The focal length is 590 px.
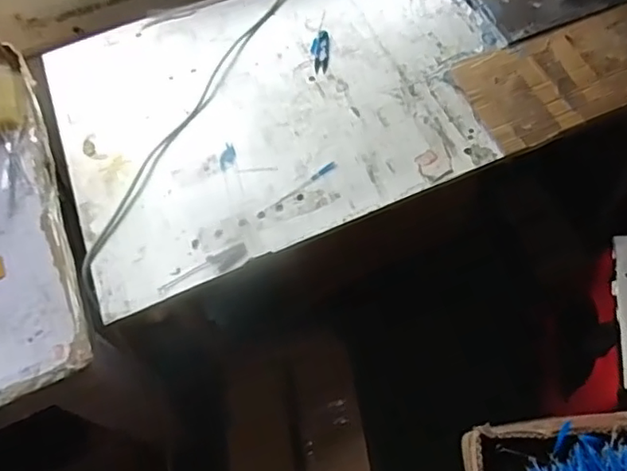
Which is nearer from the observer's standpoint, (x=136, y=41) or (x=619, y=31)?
(x=619, y=31)

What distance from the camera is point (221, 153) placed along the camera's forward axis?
102.3 centimetres

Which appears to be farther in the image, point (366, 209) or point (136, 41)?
point (136, 41)

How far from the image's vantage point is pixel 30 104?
1041 millimetres

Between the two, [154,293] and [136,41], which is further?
[136,41]

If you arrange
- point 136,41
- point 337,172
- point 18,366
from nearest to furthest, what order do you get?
point 18,366, point 337,172, point 136,41

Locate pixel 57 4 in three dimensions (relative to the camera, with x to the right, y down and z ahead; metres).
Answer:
(-0.532, -0.485, 1.254)

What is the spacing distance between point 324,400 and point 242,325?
228 mm

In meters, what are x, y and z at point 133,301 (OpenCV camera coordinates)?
(-0.261, 0.094, 0.909)

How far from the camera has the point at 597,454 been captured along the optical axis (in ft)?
1.867

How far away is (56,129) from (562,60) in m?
0.943

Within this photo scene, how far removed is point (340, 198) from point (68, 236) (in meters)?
0.431

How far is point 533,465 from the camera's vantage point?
596mm

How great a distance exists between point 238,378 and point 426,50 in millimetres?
730

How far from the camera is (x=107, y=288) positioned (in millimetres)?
935

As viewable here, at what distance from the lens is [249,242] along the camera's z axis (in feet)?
3.030

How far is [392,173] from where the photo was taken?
96.8 cm

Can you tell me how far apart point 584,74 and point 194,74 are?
0.730 meters

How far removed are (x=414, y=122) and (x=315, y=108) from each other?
0.181 m

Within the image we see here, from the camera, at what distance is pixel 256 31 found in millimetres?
1168

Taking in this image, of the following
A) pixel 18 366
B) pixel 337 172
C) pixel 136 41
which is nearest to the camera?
pixel 18 366

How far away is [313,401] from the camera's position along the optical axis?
48.32 inches

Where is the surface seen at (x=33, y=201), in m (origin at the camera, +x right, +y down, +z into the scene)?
(-0.438, -0.057, 0.978)
